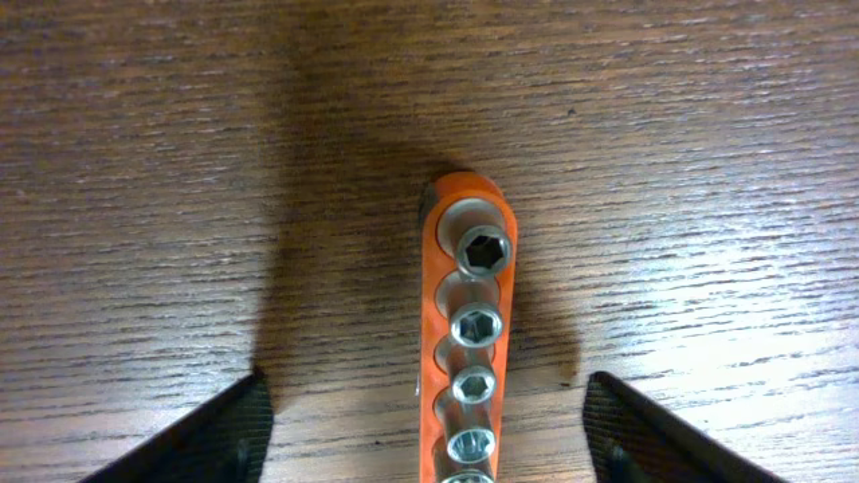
[request] How far are the pincers' tips from the orange socket rail?
[reply] ~49 mm
